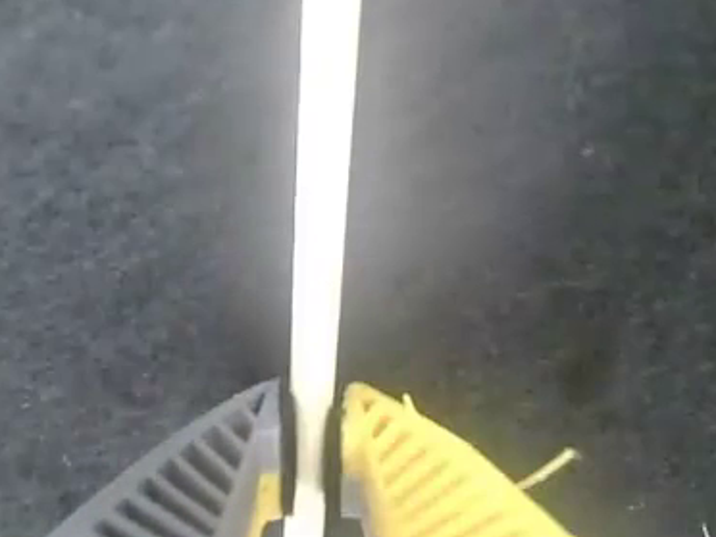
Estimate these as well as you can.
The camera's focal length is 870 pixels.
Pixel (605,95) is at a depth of 103 millimetres.
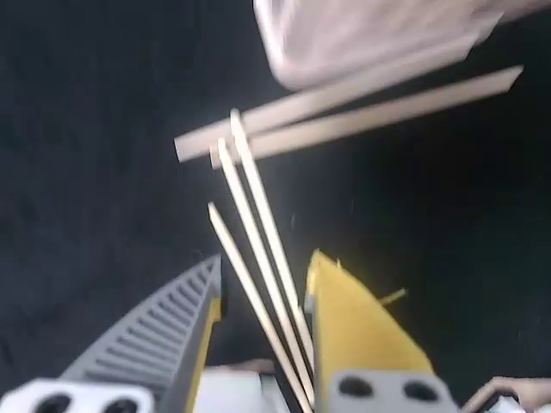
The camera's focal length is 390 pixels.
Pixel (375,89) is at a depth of 225 millimetres.
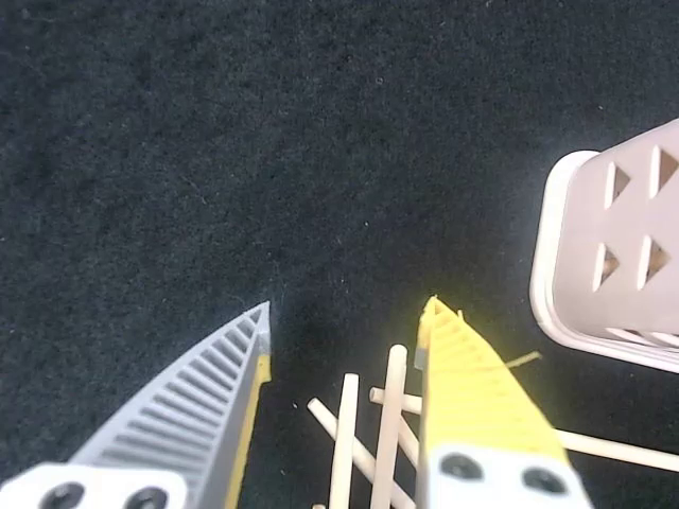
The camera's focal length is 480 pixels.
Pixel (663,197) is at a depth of 128 millimetres.
